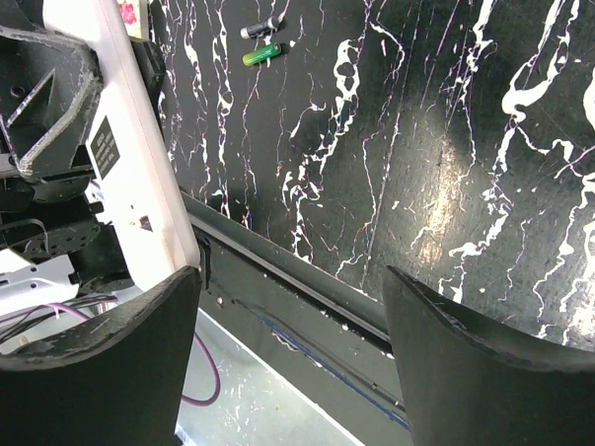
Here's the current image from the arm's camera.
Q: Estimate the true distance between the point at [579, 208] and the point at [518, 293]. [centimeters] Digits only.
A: 6.6
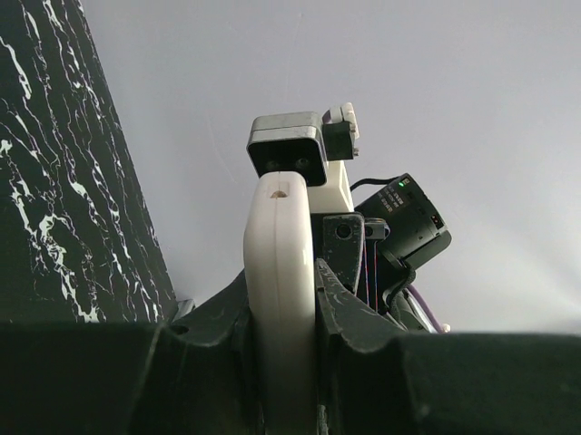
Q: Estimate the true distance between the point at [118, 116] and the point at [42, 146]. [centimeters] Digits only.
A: 27.8
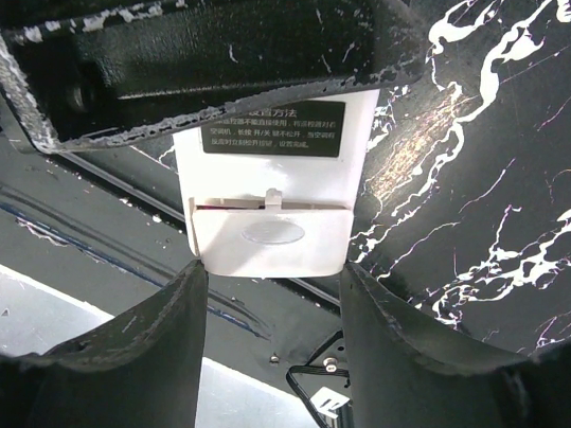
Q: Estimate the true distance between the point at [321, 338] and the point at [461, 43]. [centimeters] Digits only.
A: 27.0
